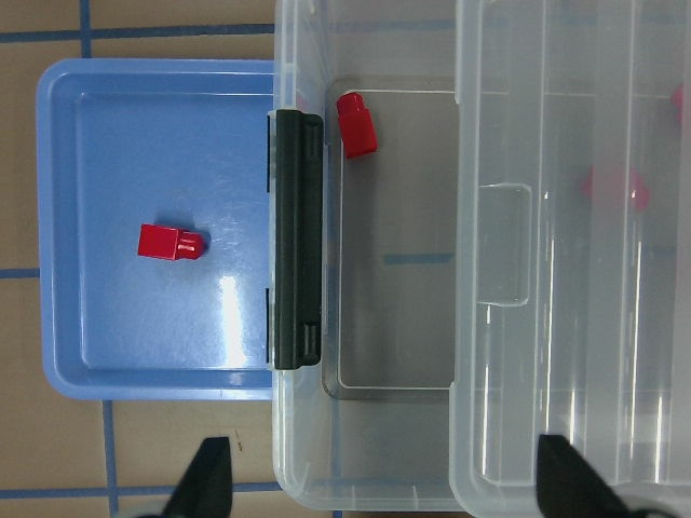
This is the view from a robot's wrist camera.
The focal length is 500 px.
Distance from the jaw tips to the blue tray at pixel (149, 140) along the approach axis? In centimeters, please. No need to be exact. 36 centimeters
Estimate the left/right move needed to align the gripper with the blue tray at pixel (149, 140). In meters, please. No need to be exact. 0.22 meters to the left
